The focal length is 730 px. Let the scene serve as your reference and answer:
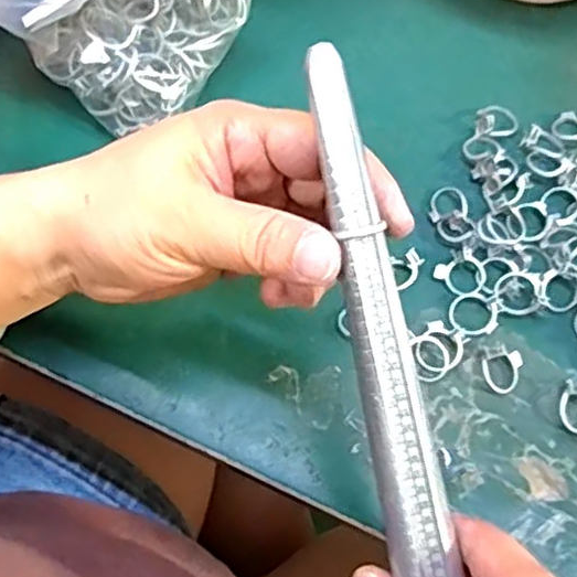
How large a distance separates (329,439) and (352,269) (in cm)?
10.7

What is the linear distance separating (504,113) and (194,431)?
217mm

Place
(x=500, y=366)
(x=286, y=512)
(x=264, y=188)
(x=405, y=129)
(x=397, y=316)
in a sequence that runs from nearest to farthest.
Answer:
(x=397, y=316)
(x=264, y=188)
(x=500, y=366)
(x=405, y=129)
(x=286, y=512)

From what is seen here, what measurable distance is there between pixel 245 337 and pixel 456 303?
9.5cm

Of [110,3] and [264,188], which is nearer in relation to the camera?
[264,188]

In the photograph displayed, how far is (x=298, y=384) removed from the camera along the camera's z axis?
31.7 cm

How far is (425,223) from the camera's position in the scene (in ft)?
1.137

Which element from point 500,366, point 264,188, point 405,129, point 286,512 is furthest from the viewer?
point 286,512

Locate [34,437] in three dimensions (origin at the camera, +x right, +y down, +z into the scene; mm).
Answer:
(-151, 88, 424)

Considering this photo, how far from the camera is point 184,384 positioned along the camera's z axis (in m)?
0.315

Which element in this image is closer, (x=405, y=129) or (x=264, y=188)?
(x=264, y=188)

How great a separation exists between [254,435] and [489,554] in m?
0.108

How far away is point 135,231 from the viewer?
0.231 meters

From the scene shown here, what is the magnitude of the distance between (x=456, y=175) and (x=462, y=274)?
0.171ft

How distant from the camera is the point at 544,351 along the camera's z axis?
329 millimetres

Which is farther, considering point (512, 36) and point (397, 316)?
point (512, 36)

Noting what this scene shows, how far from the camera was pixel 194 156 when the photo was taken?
0.782 feet

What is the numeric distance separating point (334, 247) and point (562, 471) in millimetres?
155

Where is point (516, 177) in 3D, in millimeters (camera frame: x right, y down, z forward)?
(107, -53, 354)

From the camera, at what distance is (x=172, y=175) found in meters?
0.234

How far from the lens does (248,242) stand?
9.00 inches

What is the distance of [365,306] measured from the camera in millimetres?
229

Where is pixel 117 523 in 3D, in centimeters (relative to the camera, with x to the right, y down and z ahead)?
(-9.3, 12.6, 38.9)
